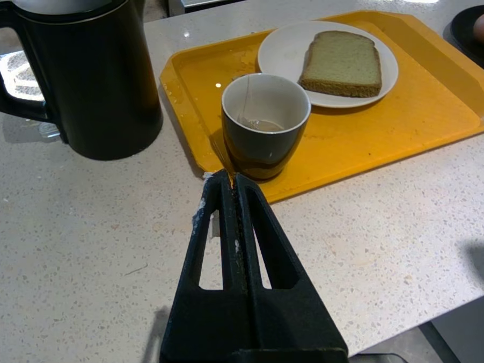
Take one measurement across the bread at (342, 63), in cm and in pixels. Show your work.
Physical size: about 10.3 cm
Endpoints: (306, 58), (380, 69)
Size in pixels = sqrt((380 - 306)^2 + (69 - 58)^2) = 75 px
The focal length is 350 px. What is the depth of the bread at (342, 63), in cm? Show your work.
Depth = focal length * physical size / size in pixels = 350 * 10.3 / 75 = 48.1 cm
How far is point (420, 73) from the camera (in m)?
0.525
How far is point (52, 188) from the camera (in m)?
0.417
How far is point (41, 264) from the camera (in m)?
0.364
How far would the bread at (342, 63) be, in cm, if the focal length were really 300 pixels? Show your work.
Depth = focal length * physical size / size in pixels = 300 * 10.3 / 75 = 41.2 cm
